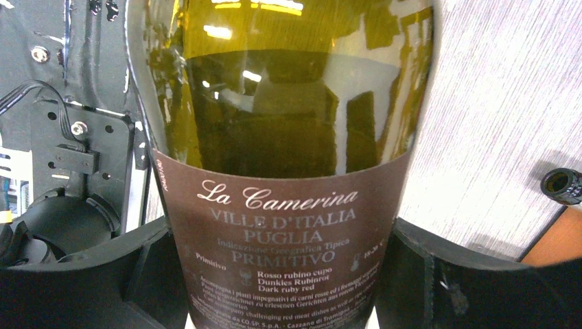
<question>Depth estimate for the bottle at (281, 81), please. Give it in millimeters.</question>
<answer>about 50 mm</answer>
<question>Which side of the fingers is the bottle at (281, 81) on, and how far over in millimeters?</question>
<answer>right by 2 mm</answer>
